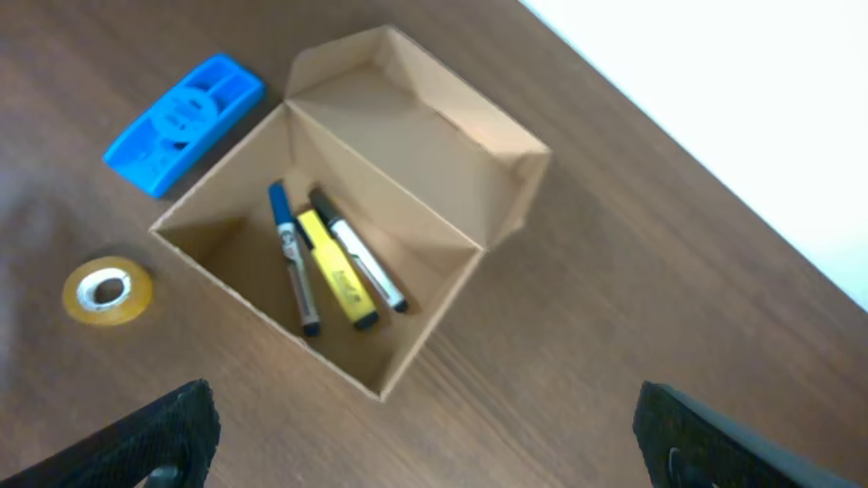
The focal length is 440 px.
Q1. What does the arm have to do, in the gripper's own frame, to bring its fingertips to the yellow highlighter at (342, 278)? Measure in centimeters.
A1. Left by 8.0 cm, then down by 12.1 cm, then forward by 27.2 cm

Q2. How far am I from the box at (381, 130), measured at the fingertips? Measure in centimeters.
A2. 30.4 cm

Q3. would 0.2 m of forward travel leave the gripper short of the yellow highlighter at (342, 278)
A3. Yes

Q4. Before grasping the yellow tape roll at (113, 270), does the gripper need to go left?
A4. Yes

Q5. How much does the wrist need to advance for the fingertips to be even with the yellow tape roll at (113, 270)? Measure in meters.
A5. 0.236 m

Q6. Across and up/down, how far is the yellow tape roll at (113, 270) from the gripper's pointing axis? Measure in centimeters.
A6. Left by 25.6 cm, then down by 9.5 cm

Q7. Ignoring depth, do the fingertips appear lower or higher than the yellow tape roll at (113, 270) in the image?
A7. Lower

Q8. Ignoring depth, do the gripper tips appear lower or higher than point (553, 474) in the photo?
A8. Higher

